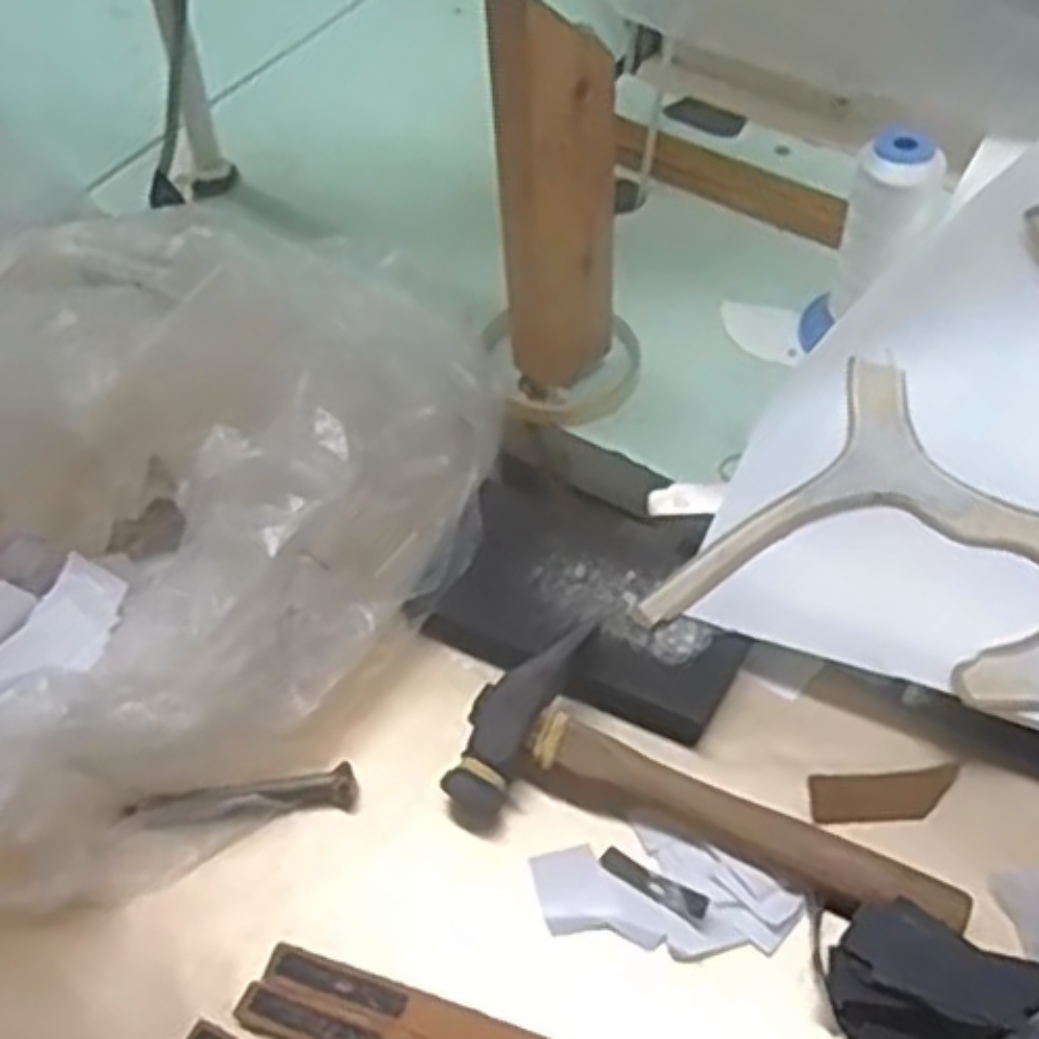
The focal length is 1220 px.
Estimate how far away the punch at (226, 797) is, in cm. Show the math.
Endpoints: (127, 804), (358, 785)
Actual size ≈ 9.9 cm
Apparent size = √((358 − 127)² + (804 − 785)²) = 232 px
Depth = focal length × actual size ÷ apparent size = 1220 × 9.9 ÷ 232 = 52.1 cm
